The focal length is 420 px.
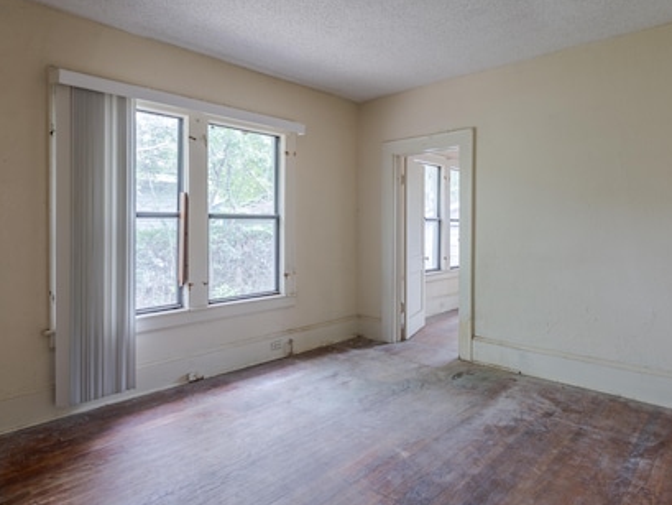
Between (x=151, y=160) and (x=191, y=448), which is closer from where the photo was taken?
(x=191, y=448)

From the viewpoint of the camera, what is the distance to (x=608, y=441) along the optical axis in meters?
2.50

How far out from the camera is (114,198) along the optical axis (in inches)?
117

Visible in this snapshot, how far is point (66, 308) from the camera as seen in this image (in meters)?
2.85

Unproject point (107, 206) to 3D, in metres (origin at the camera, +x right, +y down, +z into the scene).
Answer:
(-1.56, -0.32, 2.95)

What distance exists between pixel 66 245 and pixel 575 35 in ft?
12.7

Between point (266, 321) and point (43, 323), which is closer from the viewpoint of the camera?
point (43, 323)

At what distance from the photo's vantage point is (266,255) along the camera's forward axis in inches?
163

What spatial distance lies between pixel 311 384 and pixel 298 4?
2.76 m

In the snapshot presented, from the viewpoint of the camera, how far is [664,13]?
8.64ft

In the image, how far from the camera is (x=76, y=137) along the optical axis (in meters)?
2.82

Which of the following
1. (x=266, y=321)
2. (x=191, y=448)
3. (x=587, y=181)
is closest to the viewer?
(x=191, y=448)

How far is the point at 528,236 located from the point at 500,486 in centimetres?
211

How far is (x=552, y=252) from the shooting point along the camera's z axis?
135 inches

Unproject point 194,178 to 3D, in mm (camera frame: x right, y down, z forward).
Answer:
(-1134, -607, 3436)

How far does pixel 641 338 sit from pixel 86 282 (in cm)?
389

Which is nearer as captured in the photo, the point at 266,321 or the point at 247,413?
the point at 247,413

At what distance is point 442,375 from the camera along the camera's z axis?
3.62m

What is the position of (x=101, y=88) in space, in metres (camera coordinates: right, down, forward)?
(-1.59, -1.12, 2.88)

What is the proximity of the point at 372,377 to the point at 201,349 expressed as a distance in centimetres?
143

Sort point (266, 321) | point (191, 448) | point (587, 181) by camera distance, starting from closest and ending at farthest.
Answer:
point (191, 448)
point (587, 181)
point (266, 321)

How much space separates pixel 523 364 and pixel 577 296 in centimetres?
75

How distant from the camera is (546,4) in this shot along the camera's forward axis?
2.55 metres
